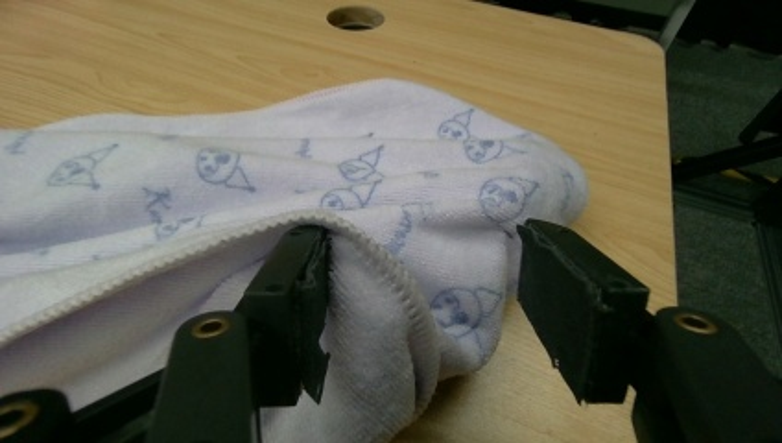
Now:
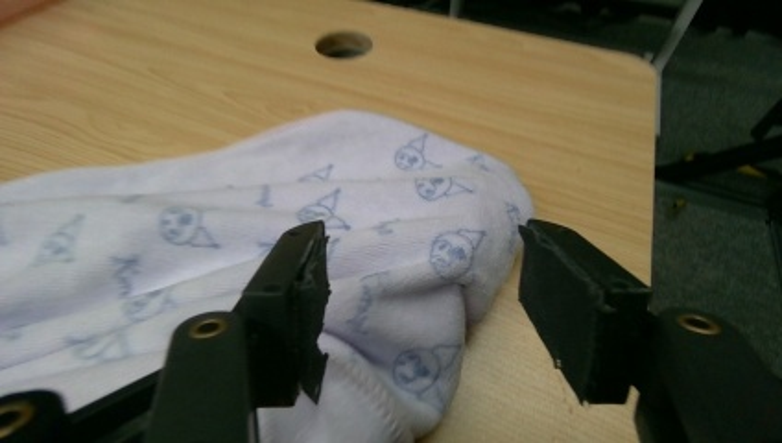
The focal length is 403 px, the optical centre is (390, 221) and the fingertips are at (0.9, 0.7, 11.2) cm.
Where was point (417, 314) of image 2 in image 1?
[459, 251]
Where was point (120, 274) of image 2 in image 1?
[151, 207]
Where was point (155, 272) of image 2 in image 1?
[187, 209]
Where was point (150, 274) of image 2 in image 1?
[181, 210]
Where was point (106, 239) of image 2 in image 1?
[140, 169]
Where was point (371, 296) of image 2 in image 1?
[411, 222]
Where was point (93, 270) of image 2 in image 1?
[122, 198]
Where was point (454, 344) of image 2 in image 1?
[497, 291]
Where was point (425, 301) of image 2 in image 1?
[468, 241]
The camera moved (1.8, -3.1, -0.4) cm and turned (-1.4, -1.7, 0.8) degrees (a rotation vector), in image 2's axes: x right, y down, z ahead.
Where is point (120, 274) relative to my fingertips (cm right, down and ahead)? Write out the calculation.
Match in image 1: (151, 207)
Lens distortion: small
Without the rotation = (151, 207) rotated by (1.4, 1.7, -0.8) degrees = (166, 201)
Parallax in y = 201 - 274 = -73 px
Pixels from centre = 201 - 221 = -20 px
Depth = (focal length * move down - pixels from centre * move ahead) / parallax = (403 * (-3.1) - (-20) * (-0.4)) / (-73) = (-1249.3 - 8) / (-73) = -1257.3 / (-73) = 17.2 cm
Right of the camera = (x - centre x) * depth / focal length = (120 - 390) * 17.2 / 403 = -11.5 cm
Down from the camera = (y - centre y) * depth / focal length = (274 - 221) * 17.2 / 403 = 2.3 cm
From the fingertips = (right, down, depth) - fingertips = (-11.5, 2.3, 17.2) - (0.9, 0.7, 11.2) = (-12.4, 1.6, 6.0) cm
Between the fingers? no
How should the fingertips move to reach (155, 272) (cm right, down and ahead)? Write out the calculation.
Match in image 1: (187, 209)
Lens distortion: small
Without the rotation = (187, 209) rotated by (1.4, 1.7, -0.8) degrees = (201, 202)
Parallax in y = 202 - 272 = -70 px
Pixels from centre = 202 - 221 = -19 px
Depth = (focal length * move down - pixels from centre * move ahead) / parallax = (403 * (-3.1) - (-19) * (-0.4)) / (-70) = (-1249.3 - 7.6) / (-70) = -1256.9 / (-70) = 18.0 cm
Right of the camera = (x - centre x) * depth / focal length = (155 - 390) * 18.0 / 403 = -10.5 cm
Down from the camera = (y - centre y) * depth / focal length = (272 - 221) * 18.0 / 403 = 2.3 cm
From the fingertips = (right, down, depth) - fingertips = (-10.5, 2.3, 18.0) - (0.9, 0.7, 11.2) = (-11.4, 1.6, 6.8) cm
Between the fingers? no
